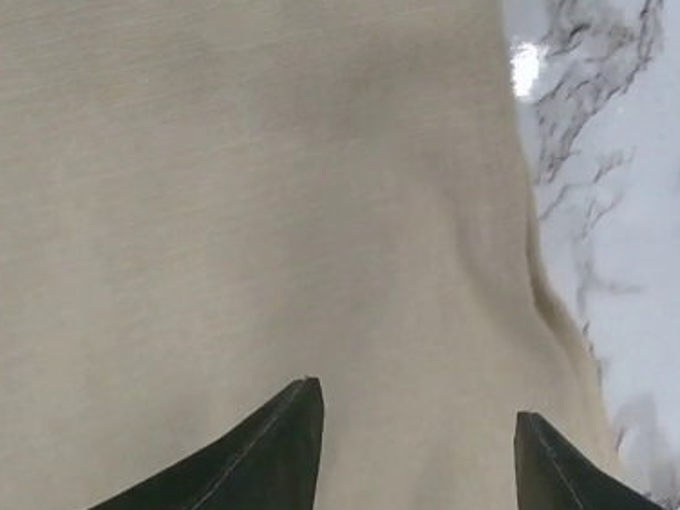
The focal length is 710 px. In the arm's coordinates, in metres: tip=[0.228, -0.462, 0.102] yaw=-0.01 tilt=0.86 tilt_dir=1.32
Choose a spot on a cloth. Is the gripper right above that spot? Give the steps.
Cloth: pixel (190, 158)
Spot straight below the gripper: (355, 387)
Error right in the picture ≈ -0.048 m
Error up in the picture ≈ 0.070 m
Picture right, in the arm's axes = (cos(yaw), sin(yaw)) = (cos(-0.01), sin(-0.01)) = (1.000, -0.010)
Picture up, in the arm's axes = (-sin(yaw), cos(yaw)) = (0.010, 1.000)
Move = error right · picture right + error up · picture up = -0.048 · (1.000, -0.010) + 0.070 · (0.010, 1.000) = (-0.047, 0.070) m
Goal = tip + move = (0.228, -0.462) + (-0.047, 0.070) = (0.181, -0.392) m
Distance to move = √((-0.047)² + 0.070²) = 0.084 m
Lined up (within 0.02 m)? 0.084 ≥ 0.02, so no
